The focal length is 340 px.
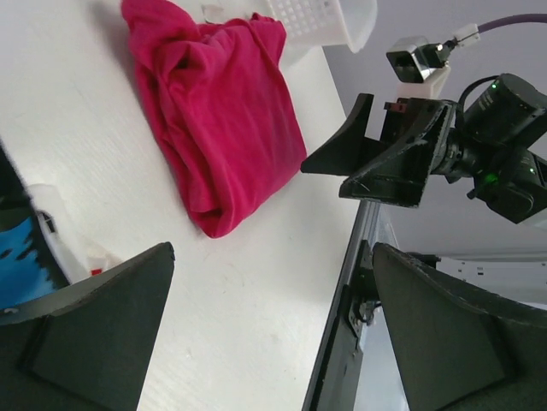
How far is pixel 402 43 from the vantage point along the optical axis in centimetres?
34.5

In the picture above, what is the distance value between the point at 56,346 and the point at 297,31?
0.51 metres

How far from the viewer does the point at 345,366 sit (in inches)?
22.50

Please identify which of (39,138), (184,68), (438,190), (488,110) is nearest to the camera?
(39,138)

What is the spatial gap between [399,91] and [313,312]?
32.2 centimetres

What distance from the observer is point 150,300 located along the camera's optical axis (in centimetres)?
12.1

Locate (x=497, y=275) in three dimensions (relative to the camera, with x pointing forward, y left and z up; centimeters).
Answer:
(53.4, -36.1, -9.8)

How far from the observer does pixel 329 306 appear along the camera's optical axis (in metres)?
0.55

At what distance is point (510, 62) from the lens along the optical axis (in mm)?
608

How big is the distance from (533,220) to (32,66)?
1.576 feet

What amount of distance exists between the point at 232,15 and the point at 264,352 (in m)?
0.40

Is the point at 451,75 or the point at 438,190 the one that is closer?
the point at 451,75

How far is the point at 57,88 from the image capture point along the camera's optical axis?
0.22 meters

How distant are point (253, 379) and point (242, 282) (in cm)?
10.6

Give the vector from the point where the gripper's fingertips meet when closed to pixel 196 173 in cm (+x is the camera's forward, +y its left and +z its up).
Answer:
(14.0, 6.7, 5.3)

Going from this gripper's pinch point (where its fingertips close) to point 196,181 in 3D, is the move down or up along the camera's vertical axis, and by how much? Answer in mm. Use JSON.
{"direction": "up", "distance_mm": 45}

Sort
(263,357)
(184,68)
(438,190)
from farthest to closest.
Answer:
(438,190), (263,357), (184,68)

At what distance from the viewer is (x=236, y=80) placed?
34.7cm

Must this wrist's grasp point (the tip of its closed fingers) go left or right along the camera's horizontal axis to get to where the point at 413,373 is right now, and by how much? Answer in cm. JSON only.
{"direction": "right", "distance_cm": 4.6}

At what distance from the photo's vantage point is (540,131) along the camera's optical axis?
0.32m

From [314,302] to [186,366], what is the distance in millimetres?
260

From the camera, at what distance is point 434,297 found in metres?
0.09

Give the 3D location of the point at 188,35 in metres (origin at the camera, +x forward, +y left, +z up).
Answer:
(0.267, 0.070, 0.145)

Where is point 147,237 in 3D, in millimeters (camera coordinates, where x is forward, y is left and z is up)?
(262, 100, -18)

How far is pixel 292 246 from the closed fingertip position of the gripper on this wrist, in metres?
0.32

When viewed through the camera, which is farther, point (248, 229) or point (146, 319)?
point (248, 229)

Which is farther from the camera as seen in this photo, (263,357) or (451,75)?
(451,75)
